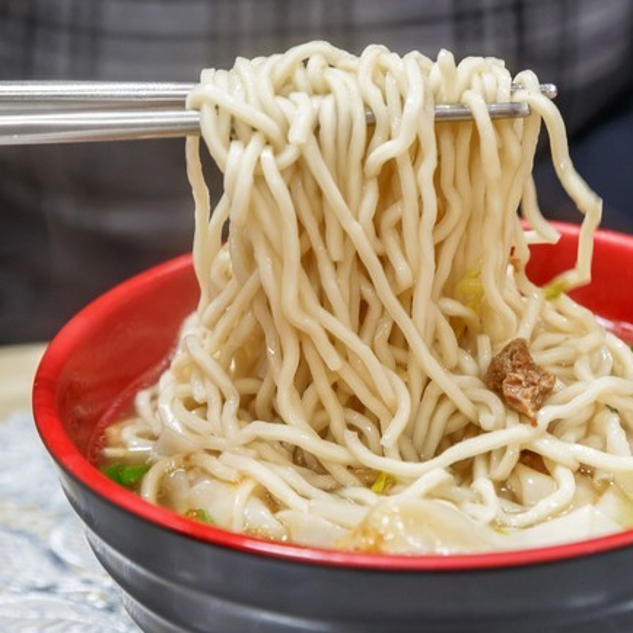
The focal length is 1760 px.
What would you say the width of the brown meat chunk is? About 1.2cm.
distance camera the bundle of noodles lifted About 41.5cm.
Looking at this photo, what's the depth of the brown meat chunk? About 41.4cm.
